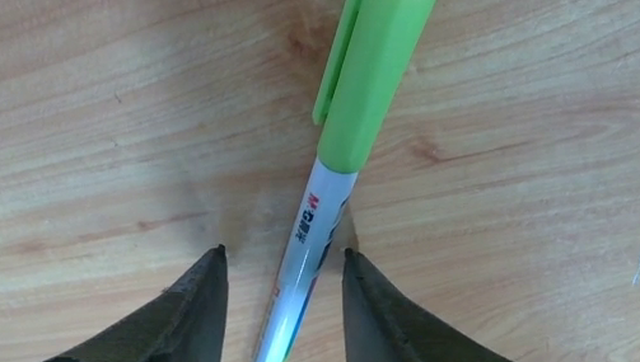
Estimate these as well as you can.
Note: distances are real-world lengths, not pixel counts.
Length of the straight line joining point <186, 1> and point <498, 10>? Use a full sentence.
As the crow flies, point <186, 1> to point <498, 10> is 5.9 centimeters.
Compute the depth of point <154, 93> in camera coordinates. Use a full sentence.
From the viewpoint of this photo, point <154, 93> is 12.0 centimeters away.
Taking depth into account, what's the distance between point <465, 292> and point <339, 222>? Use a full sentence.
A string stretched from point <465, 292> to point <339, 222> would measure 4.8 centimeters.
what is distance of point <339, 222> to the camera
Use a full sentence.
Point <339, 222> is at a depth of 13.3 centimeters.
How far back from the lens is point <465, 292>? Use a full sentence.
The depth of point <465, 292> is 15.6 centimeters.
